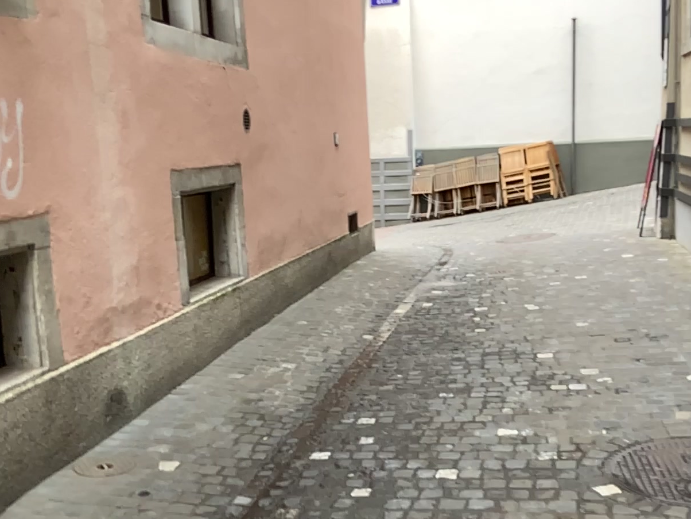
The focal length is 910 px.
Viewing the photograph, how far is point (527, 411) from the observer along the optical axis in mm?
4343

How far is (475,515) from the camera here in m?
3.28

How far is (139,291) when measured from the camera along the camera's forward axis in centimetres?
486

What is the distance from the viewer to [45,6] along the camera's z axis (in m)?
4.03

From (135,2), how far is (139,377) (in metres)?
2.00

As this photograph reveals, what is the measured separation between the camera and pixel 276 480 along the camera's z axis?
3768 mm

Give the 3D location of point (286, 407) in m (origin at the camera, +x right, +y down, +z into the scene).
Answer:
(-0.31, 0.76, 4.71)

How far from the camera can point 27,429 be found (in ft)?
12.2

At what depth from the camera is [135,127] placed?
16.1 ft

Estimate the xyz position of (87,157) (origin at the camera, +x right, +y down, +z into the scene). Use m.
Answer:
(-1.19, -0.47, 4.27)

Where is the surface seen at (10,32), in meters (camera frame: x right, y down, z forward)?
(-1.34, -0.90, 3.71)

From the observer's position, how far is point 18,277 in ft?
12.8

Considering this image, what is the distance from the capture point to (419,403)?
15.1 feet
